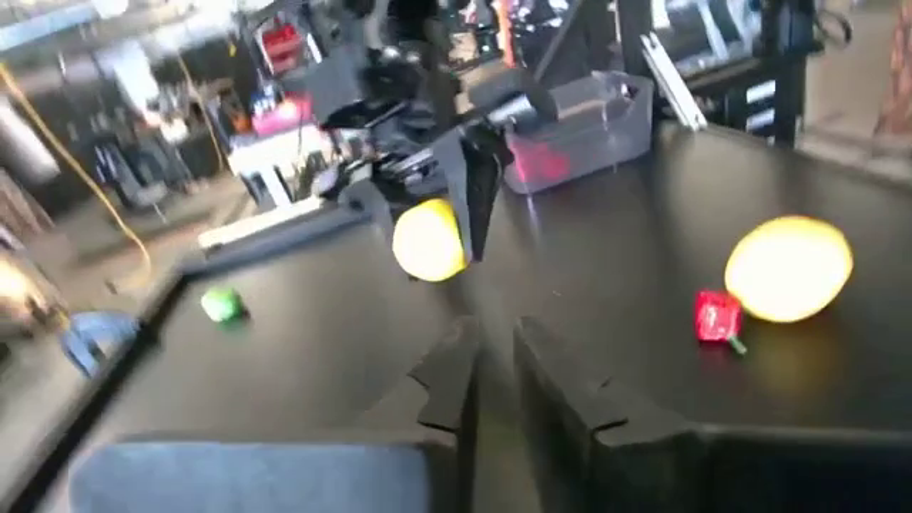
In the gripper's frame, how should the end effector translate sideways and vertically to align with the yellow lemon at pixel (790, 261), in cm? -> 18.0 cm right, then 3.5 cm down
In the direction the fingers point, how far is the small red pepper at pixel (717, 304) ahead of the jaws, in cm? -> 15.8 cm
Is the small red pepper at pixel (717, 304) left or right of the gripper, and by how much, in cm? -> 14.7 cm right
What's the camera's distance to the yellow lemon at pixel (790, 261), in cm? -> 26.4 cm
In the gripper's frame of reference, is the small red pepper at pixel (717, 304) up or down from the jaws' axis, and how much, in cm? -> 6.5 cm down
